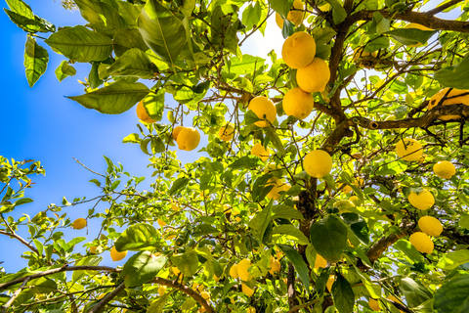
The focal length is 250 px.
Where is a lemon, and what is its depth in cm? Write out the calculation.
Position in the image: (298, 50)
Endpoints: (289, 67), (308, 33)
Apparent size = sqrt((308 - 289)^2 + (67 - 33)^2) = 39 px
True size: about 6.6 cm
Distance = focal length * true size / apparent size = 250 * 6.6 / 39 = 42.3 cm
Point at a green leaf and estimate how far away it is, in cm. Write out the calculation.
Position in the image: (113, 97)
Endpoints: (66, 97), (149, 91)
Apparent size = sqrt((149 - 66)^2 + (97 - 91)^2) = 83 px
True size: about 11.0 cm
Distance = focal length * true size / apparent size = 250 * 11.0 / 83 = 33.1 cm
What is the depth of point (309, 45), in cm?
43.2
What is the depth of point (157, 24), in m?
0.286
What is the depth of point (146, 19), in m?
0.279
